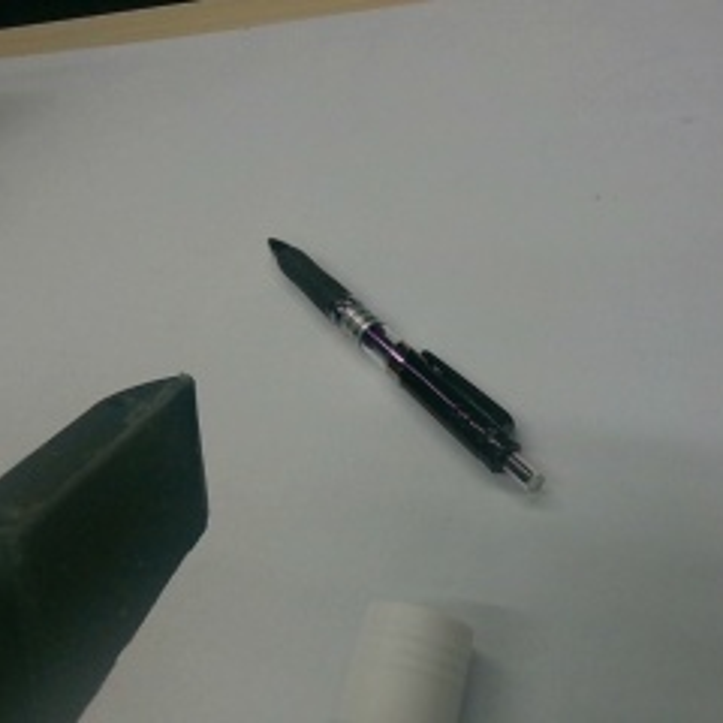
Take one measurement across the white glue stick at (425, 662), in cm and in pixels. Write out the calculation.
True span ≈ 2.6 cm
Endpoints: (350, 662), (471, 662)
Apparent span = 471 − 350 = 121 px
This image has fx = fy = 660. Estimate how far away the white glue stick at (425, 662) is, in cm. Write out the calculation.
Depth = focal length × true span ÷ apparent span = 660 × 2.6 ÷ 121 = 14.2 cm
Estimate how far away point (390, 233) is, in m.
0.25
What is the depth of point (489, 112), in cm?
28.0
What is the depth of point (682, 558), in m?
0.15
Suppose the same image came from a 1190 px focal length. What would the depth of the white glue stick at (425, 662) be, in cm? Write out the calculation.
Depth = focal length × true span ÷ apparent span = 1190 × 2.6 ÷ 121 = 25.6 cm
